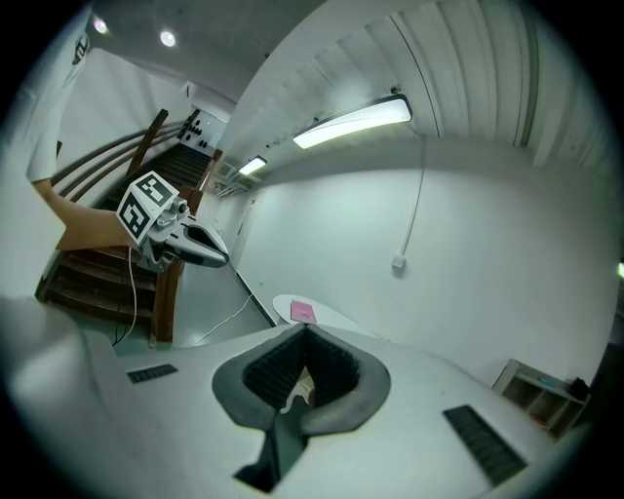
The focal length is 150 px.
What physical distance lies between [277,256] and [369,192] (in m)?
1.47

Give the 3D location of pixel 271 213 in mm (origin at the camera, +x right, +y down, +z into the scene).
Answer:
(-717, -652, 2597)

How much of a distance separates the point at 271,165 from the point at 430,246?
317.5 cm

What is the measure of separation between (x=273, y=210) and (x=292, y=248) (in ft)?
3.48

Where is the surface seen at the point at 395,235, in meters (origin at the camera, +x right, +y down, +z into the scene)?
(0.662, -0.112, 1.062)

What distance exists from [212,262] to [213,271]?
317.6 cm

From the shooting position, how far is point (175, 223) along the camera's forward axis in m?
0.20

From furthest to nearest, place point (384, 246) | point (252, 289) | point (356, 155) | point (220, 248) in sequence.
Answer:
1. point (252, 289)
2. point (356, 155)
3. point (384, 246)
4. point (220, 248)

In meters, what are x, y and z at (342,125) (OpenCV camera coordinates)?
(0.259, -1.013, 0.976)

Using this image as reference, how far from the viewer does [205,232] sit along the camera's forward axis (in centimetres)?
24.0

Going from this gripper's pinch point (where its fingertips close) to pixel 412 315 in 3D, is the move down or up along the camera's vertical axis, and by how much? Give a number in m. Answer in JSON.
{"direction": "down", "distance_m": 0.392}

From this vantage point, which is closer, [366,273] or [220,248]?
[220,248]

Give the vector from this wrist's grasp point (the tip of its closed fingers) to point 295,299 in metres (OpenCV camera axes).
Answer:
(-0.113, 0.350, 1.040)

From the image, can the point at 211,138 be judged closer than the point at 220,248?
No

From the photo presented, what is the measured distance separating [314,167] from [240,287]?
2.48m

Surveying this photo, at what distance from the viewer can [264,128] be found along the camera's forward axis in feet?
5.64

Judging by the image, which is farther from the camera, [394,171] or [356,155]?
[356,155]

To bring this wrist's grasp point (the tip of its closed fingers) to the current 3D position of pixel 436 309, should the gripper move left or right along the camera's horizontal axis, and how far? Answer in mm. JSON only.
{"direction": "right", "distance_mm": 814}

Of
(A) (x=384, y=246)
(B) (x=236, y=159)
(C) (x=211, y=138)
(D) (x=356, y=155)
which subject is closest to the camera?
(A) (x=384, y=246)

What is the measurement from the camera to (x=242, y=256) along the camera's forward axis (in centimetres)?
308.9

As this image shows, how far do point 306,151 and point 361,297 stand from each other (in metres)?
2.19

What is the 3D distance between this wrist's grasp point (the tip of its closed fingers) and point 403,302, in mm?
1078

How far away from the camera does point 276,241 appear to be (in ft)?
7.29

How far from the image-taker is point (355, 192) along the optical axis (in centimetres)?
143.1

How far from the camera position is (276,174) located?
9.857 feet

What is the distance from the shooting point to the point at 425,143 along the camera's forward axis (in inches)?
38.93

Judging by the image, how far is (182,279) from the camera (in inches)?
74.95
